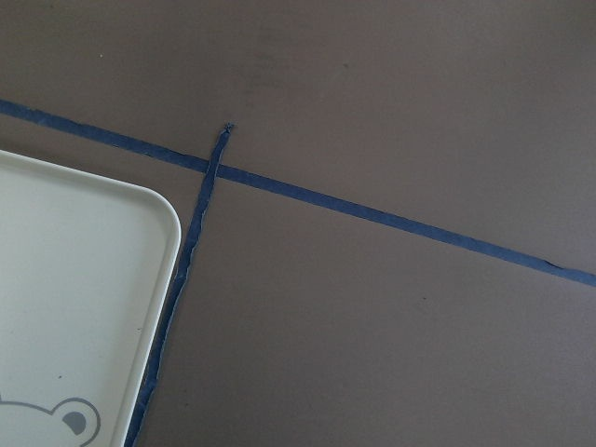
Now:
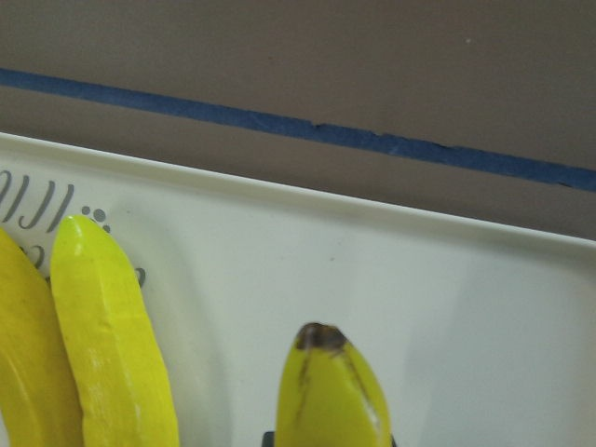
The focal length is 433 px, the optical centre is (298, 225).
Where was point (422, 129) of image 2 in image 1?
[62, 110]
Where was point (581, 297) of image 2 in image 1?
[148, 223]
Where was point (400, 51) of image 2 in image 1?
[53, 55]
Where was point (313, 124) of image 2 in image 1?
out of view
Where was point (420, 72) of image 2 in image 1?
[65, 71]
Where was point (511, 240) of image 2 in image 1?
[108, 186]
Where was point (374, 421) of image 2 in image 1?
out of view
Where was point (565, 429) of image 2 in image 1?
[131, 301]
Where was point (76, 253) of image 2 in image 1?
out of view
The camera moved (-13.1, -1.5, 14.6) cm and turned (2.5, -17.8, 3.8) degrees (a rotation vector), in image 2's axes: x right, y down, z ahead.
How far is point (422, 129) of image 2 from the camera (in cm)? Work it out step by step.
Same point in image 1: (62, 110)
Lens distortion: small
Without the rotation = (62, 110) rotated by (-2.5, 17.8, -3.8) degrees = (211, 151)
Disparity in x = 211 − 422 = -211 px
Pixels from centre = 211 − 298 = -87 px
Depth = (focal length × move right − pixels from centre × move ahead) ÷ disparity = (433 × (-13.1) − (-87) × 14.6) ÷ (-211) = (-5672.3 − (-1270.2)) ÷ (-211) = -4402.1 ÷ (-211) = 20.9 cm
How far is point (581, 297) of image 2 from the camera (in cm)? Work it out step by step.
Same point in image 1: (148, 223)
Lens distortion: small
Without the rotation = (148, 223) rotated by (-2.5, 17.8, -3.8) degrees = (289, 247)
Disparity in x = 289 − 581 = -292 px
Pixels from centre = 289 − 298 = -9 px
Depth = (focal length × move right − pixels from centre × move ahead) ÷ disparity = (433 × (-13.1) − (-9) × 14.6) ÷ (-292) = (-5672.3 − (-131.4)) ÷ (-292) = -5540.9 ÷ (-292) = 19.0 cm
